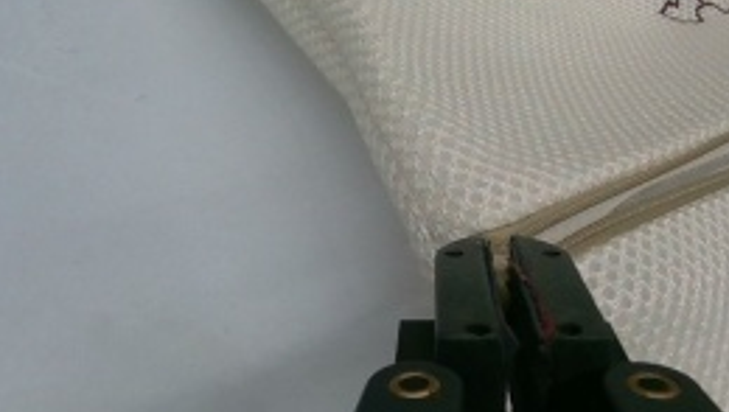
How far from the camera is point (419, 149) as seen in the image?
0.559 feet

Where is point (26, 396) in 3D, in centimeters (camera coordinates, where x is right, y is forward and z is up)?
(-8.0, 15.3, -4.6)

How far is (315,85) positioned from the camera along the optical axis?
218mm

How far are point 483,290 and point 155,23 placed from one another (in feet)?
0.600

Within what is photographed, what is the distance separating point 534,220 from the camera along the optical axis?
164 mm

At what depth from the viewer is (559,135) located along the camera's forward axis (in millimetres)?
189

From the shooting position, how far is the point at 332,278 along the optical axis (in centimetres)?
17.5

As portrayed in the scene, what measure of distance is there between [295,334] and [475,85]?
98 millimetres

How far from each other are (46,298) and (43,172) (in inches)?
1.65

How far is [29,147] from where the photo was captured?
0.640 ft

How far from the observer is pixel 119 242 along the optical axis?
0.585 ft

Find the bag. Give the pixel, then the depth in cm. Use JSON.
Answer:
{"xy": [716, 130], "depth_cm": 20.0}

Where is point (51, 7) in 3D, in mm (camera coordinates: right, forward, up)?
(-107, 230, 68)

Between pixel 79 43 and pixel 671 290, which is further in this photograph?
pixel 79 43

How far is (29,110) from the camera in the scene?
203mm

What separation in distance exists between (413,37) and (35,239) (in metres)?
0.128
